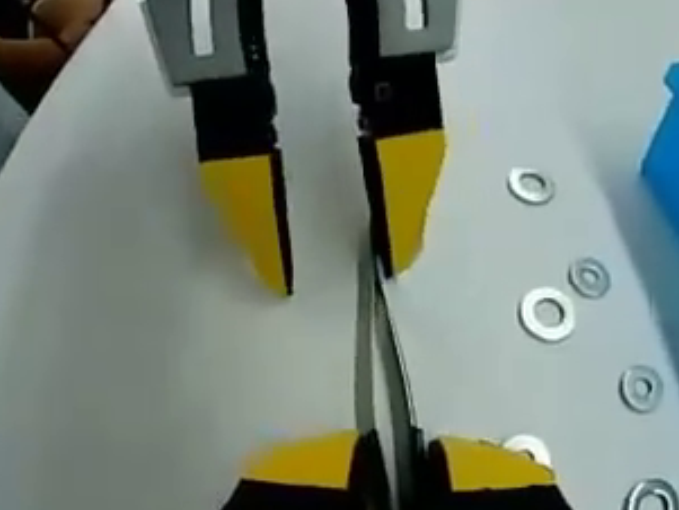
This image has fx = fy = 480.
Let me know the depth of point (499, 486). (in mm)
83 millimeters
From the camera, how far is point (172, 163) (mm)?
194 millimeters
Compute the norm of the vector from point (504, 432) to point (499, 486). (in mm)
44 millimeters
How far away from the viewer does point (280, 113) sit (mm)?
208 millimeters
Given 400 millimeters, is point (628, 208) nearer the camera than that? Yes or no?
yes
